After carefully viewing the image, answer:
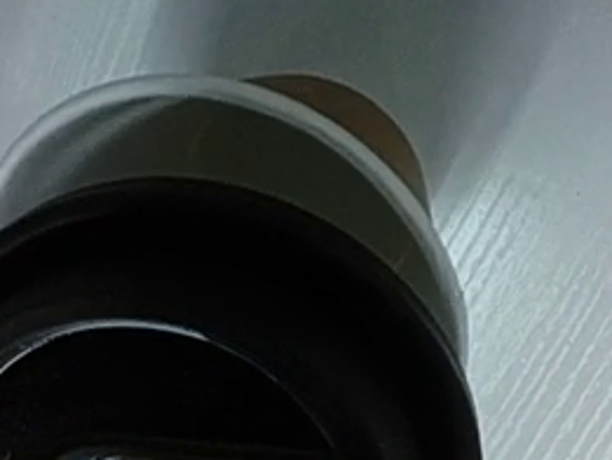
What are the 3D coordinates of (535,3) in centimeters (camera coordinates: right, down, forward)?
(5.7, -5.6, 18.8)

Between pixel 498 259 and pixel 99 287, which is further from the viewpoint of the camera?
pixel 498 259

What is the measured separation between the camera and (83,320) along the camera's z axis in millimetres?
97

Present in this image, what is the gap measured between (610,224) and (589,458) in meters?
0.076

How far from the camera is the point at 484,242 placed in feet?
0.693

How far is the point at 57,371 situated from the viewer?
10.2 cm

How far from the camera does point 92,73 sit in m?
0.218

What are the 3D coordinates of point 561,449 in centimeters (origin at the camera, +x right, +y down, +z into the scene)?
(7.5, 6.7, 22.8)

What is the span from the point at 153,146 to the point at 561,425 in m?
0.163

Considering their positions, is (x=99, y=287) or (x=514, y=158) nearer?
(x=99, y=287)

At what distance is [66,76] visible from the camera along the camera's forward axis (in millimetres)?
220

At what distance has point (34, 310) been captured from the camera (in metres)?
0.099

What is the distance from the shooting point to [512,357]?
0.221 metres

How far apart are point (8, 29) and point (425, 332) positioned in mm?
171

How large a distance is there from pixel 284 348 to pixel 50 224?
0.036 meters

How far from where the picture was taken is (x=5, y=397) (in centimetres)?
10.4

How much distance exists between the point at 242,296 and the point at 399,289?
0.77 inches

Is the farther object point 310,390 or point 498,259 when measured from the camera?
point 498,259

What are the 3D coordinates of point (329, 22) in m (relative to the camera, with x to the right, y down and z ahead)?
(0.006, -0.053, 0.200)

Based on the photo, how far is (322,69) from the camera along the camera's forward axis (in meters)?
0.205
